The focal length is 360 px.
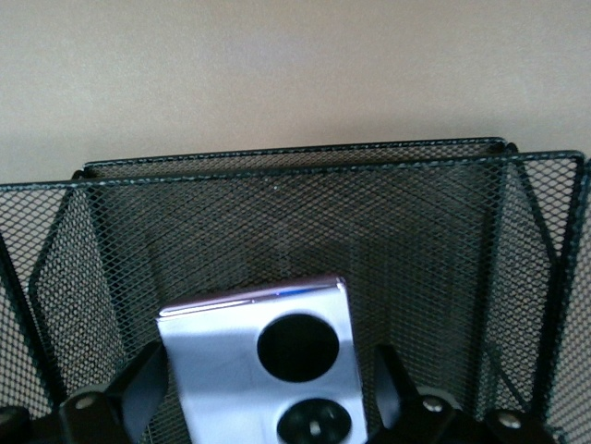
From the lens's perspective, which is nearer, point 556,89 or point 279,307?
point 279,307

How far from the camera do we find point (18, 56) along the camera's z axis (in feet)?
0.635

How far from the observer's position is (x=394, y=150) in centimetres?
19.9

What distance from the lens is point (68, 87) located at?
0.197 meters

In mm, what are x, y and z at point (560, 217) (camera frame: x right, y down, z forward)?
(114, -2, 154)

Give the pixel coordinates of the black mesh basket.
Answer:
(295,153)

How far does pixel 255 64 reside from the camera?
0.191 meters

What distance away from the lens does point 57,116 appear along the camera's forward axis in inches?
7.94

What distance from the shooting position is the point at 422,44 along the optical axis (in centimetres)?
18.6

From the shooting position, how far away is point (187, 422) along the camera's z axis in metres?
0.146

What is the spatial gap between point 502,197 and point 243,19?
0.567 ft

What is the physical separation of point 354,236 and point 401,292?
0.049m

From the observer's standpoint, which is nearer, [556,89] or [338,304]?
[338,304]

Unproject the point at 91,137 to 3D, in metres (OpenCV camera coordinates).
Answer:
(-0.119, -0.050, 0.205)

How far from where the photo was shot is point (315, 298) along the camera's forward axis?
0.430 ft

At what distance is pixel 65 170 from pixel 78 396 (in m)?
0.150

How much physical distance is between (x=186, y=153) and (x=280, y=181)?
0.186 feet

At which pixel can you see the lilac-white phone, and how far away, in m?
[259, 371], 0.139 m

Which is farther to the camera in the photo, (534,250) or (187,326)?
(534,250)
